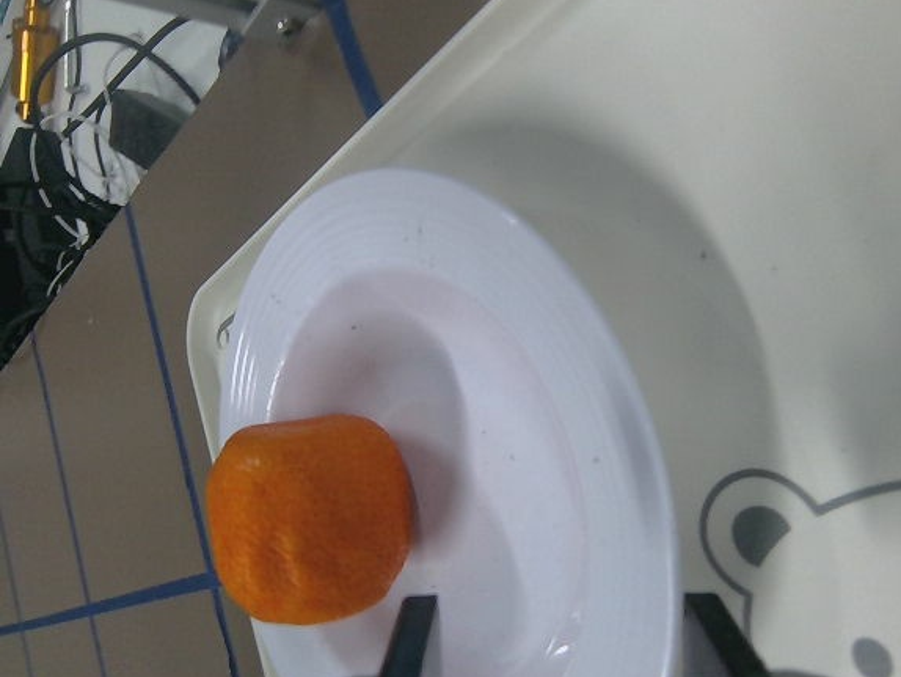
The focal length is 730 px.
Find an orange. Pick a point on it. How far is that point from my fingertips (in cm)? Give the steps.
Where the fingertips would meet: pixel (559, 633), depth ≈ 16.0 cm
Orange: pixel (308, 497), depth ≈ 23.1 cm
Ahead = object depth − fingertip depth = 23.1 − 16.0 = 7.1 cm
Right of the fingertips ≈ -7.4 cm
Down from the fingertips ≈ -1.8 cm
Total distance = √(ahead² + right² + down²) = √(7.1² + (-7.4)² + (-1.8)²) = 10.4 cm
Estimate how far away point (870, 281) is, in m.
0.166
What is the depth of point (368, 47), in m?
0.276
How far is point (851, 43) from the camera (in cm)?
16.3
